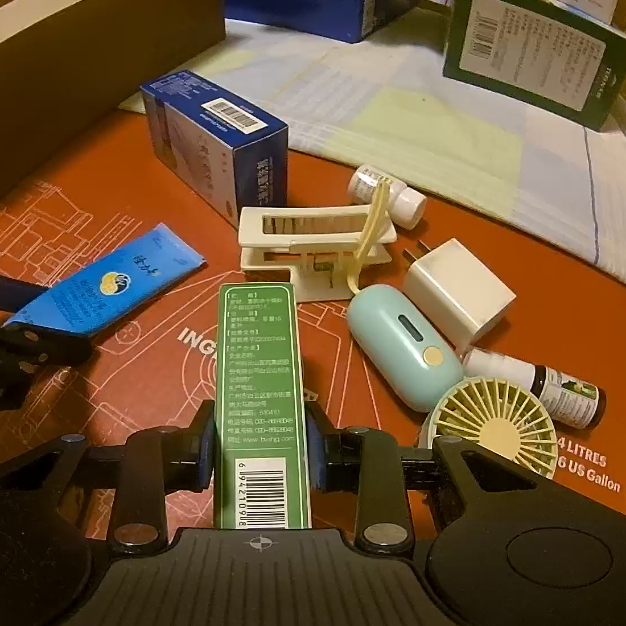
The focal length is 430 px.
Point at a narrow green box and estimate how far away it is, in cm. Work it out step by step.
Position in the image: (262, 371)
Endpoints: (214, 406), (304, 406)
Size in the image = 304 - 214 = 90 px
Actual size ≈ 2.5 cm
Depth = focal length * actual size / size in the image = 430 * 2.5 / 90 = 11.9 cm
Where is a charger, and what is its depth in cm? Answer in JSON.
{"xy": [461, 295], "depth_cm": 21.1}
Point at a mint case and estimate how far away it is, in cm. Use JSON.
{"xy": [404, 349], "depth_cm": 19.0}
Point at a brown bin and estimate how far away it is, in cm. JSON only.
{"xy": [51, 64], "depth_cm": 28.1}
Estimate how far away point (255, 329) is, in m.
0.137
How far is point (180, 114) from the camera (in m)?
0.251
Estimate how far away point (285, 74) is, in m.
0.393
